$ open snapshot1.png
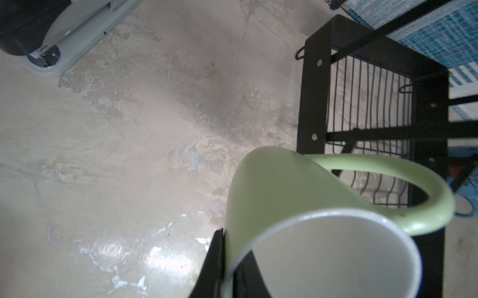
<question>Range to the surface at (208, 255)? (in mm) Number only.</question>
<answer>74</answer>
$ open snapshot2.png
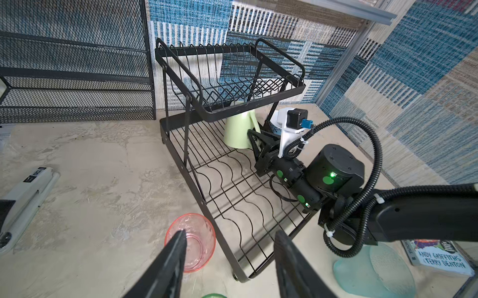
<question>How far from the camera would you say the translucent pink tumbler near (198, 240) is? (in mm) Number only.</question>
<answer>362</answer>
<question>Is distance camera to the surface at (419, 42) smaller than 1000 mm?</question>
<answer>Yes.</answer>
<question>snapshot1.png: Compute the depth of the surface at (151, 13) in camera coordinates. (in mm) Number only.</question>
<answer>213</answer>
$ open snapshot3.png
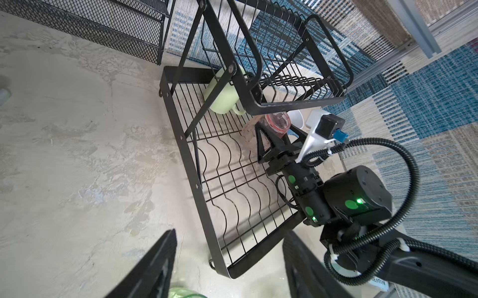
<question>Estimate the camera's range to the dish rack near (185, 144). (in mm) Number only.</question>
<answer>328</answer>
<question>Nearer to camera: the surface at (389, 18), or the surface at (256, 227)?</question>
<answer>surface at (256, 227)</answer>
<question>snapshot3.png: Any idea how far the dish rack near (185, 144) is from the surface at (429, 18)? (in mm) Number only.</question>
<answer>836</answer>
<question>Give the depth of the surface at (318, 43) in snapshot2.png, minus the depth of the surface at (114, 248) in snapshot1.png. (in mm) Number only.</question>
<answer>459</answer>
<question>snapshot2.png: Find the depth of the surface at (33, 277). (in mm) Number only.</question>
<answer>272</answer>
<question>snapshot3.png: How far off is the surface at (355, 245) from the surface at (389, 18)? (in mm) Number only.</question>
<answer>654</answer>
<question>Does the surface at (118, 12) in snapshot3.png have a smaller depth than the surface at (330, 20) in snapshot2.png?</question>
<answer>Yes.</answer>
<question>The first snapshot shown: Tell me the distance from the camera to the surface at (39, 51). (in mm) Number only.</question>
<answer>155</answer>
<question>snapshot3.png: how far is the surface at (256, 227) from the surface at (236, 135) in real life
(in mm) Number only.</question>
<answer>224</answer>
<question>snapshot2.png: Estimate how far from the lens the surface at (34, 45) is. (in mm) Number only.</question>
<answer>359</answer>
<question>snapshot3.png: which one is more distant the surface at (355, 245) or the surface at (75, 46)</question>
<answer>surface at (75, 46)</answer>
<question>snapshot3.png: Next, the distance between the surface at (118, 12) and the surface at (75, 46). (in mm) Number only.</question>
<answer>113</answer>
